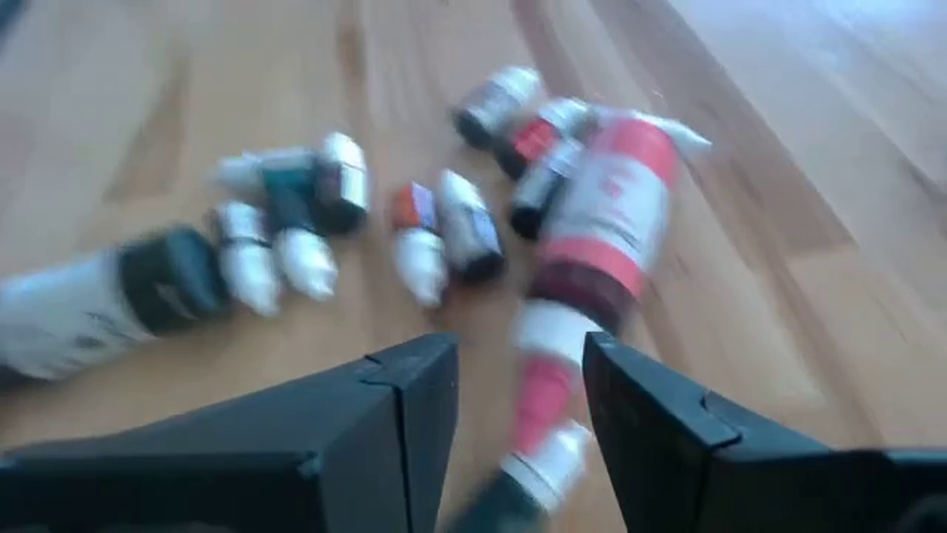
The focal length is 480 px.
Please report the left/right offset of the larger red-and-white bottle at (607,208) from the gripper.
3.0 cm right.
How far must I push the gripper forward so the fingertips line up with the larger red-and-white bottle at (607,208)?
Roughly 5.6 cm.
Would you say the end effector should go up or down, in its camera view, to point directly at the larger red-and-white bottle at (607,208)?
Up.
